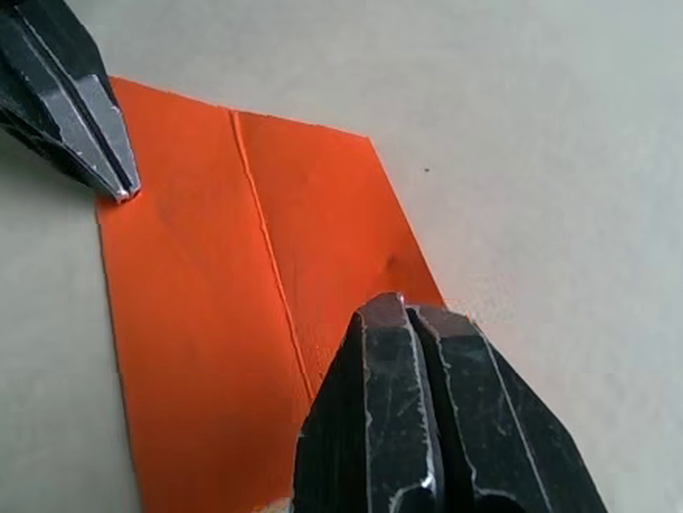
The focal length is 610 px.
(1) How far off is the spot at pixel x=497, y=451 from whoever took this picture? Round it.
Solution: Looks like 6 centimetres.
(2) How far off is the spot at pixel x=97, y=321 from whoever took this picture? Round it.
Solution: Looks like 14 centimetres.
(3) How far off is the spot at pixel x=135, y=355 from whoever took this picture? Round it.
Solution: Looks like 13 centimetres.
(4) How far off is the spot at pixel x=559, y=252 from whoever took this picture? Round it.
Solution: Looks like 14 centimetres.
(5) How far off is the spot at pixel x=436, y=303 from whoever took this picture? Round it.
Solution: Looks like 14 centimetres.
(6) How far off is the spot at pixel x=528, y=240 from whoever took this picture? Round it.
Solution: Looks like 14 centimetres.
